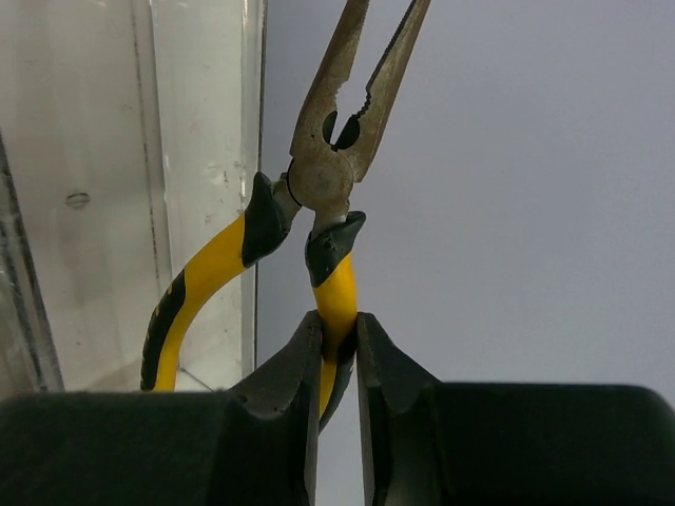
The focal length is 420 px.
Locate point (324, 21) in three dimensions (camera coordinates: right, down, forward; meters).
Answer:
(-0.009, -0.120, 0.212)

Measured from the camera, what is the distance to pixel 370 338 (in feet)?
0.37

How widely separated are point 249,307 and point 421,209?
5.11 inches

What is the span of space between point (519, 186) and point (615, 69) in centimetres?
5.7

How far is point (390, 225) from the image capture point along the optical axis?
236 millimetres

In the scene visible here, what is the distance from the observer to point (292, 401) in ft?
0.23

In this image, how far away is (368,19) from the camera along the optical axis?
20.0cm

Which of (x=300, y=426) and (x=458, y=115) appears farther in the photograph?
(x=458, y=115)

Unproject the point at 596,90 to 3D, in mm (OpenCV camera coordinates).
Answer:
(101, -66, 163)

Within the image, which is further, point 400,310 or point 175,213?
point 400,310

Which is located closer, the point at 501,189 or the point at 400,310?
the point at 501,189

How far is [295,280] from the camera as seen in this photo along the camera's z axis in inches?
11.22

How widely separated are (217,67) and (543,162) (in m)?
0.15

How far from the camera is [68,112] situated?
143 mm

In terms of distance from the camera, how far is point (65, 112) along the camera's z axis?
0.14m

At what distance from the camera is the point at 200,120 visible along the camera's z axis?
0.19m

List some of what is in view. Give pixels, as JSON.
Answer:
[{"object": "clear bin wall", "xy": [201, 158]}]

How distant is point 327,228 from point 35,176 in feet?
0.35
